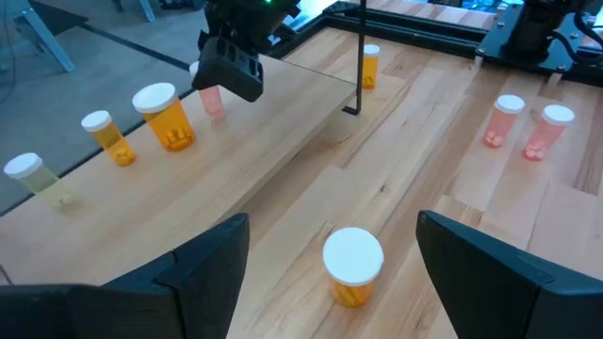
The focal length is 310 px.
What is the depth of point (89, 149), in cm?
180.8
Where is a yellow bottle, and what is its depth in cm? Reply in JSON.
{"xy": [97, 122], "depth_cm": 30.4}
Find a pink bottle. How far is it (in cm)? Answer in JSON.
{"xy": [558, 114], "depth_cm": 31.3}
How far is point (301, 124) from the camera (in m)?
0.366
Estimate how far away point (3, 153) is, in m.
1.852
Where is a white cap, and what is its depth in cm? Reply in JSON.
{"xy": [352, 252], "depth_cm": 23.0}
